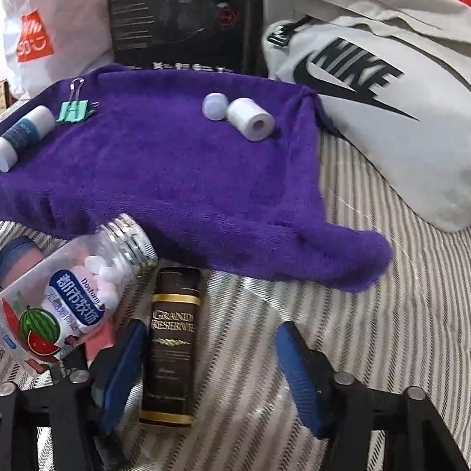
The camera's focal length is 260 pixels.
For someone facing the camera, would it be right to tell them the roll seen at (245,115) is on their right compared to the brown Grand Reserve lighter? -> no
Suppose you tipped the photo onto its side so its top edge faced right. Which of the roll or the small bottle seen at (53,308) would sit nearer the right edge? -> the roll
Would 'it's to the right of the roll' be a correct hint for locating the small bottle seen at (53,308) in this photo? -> no
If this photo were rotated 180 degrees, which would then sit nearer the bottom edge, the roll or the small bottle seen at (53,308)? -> the roll
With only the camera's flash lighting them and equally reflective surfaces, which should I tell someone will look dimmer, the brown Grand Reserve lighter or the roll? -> the roll
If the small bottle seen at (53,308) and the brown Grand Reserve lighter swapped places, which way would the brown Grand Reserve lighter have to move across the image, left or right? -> left
